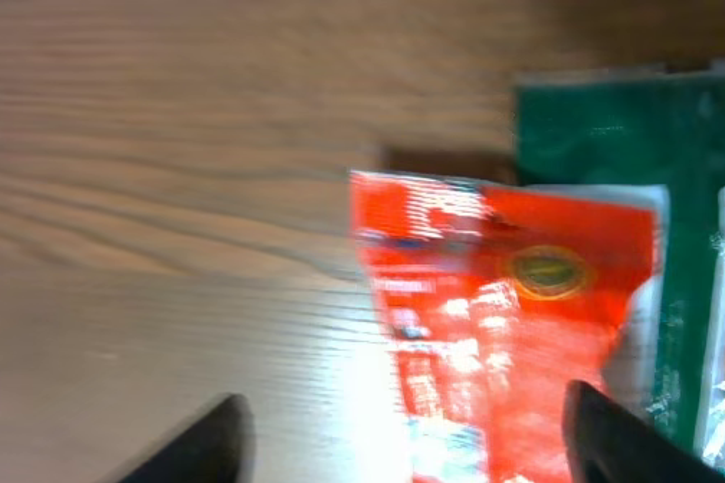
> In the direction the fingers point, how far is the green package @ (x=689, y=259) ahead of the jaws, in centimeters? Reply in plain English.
Ignoring sideways offset, the green package @ (x=689, y=259) is ahead of the fingertips along the approach axis by 8.8 cm.
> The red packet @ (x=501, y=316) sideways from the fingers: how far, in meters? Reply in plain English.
The left/right displacement of the red packet @ (x=501, y=316) relative to the tool tip is 0.036 m right.
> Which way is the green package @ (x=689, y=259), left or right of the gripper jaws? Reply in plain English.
To center on the green package @ (x=689, y=259), the arm must translate right.
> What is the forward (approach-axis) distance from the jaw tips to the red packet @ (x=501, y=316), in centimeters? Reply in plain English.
To be level with the red packet @ (x=501, y=316), the gripper must still advance 6.9 cm.
